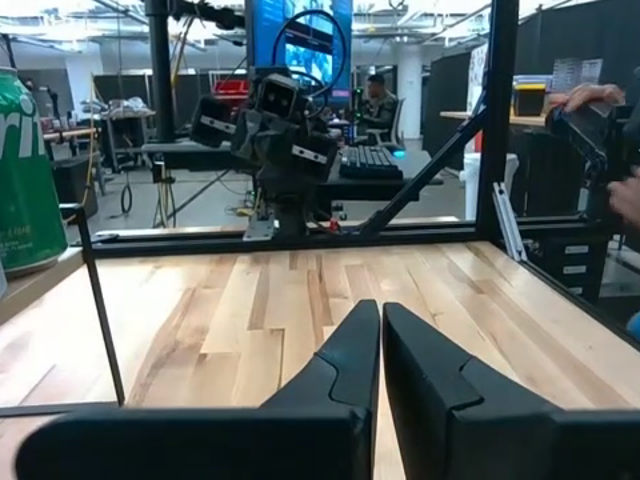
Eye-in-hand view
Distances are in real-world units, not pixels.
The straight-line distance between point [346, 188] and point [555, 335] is 75 cm.
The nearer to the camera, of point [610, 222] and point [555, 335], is point [555, 335].
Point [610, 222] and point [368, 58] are 360 cm apart.
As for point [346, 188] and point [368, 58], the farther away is point [368, 58].
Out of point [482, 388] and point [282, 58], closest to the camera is point [482, 388].
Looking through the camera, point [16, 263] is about 27 cm away.
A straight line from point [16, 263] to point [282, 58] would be 111 cm long.
